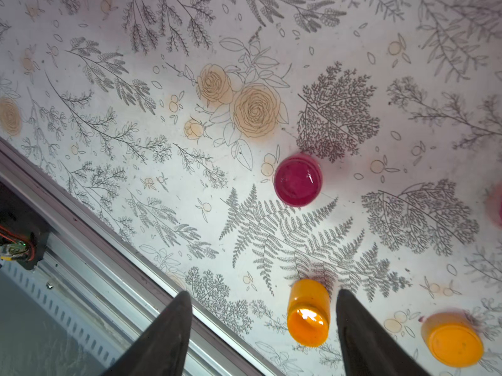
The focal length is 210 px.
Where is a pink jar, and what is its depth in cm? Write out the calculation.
Location: (297, 180)
Edge pixels: (280, 162), (316, 198)
Apparent size = sqrt((316 - 280)^2 + (198 - 162)^2) = 51 px
True size: about 3.1 cm
Depth = focal length * true size / apparent size = 210 * 3.1 / 51 = 12.8 cm
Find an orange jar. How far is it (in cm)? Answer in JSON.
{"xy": [309, 313], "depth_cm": 15.3}
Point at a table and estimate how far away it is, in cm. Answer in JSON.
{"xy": [405, 41], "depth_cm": 13.3}
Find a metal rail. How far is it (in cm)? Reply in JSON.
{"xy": [95, 234], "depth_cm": 22.0}
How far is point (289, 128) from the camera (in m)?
0.157
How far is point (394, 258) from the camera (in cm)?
16.1
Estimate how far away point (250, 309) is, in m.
0.197
